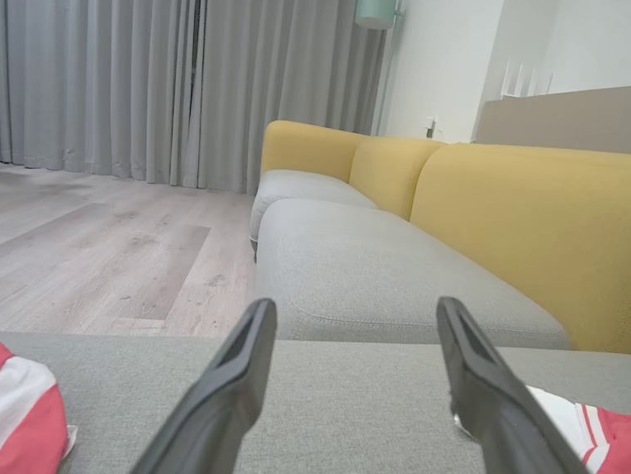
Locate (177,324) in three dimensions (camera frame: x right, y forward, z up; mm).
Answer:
(-409, 1217, -263)

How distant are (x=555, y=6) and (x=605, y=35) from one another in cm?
39.5

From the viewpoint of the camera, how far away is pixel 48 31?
324.2 cm

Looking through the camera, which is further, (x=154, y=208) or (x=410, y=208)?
(x=154, y=208)

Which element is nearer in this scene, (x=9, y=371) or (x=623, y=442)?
(x=623, y=442)

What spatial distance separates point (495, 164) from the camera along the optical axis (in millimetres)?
1181

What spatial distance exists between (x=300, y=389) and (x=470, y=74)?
205.2 centimetres

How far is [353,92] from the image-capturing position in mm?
3650

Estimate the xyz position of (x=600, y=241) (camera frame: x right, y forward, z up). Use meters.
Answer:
(0.553, 0.734, -0.007)

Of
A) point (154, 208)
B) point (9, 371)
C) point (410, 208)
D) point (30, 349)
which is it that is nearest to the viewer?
point (9, 371)

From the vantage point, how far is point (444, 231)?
1386 millimetres

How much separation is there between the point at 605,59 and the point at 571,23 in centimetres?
32.6

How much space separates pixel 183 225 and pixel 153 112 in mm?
1565

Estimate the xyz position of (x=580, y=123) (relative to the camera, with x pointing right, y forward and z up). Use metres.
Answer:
(0.848, 1.248, 0.366)

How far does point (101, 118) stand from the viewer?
342.1 centimetres

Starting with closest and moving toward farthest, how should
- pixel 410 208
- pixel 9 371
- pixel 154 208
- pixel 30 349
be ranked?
pixel 9 371 → pixel 30 349 → pixel 410 208 → pixel 154 208

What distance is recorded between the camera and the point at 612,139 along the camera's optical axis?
1.115m

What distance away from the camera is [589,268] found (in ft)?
2.448

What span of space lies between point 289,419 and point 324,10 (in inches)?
147.61

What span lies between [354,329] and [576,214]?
1.848 feet

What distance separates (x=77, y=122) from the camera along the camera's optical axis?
3403 millimetres

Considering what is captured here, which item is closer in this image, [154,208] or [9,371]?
[9,371]

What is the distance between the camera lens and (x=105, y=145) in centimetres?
347.0
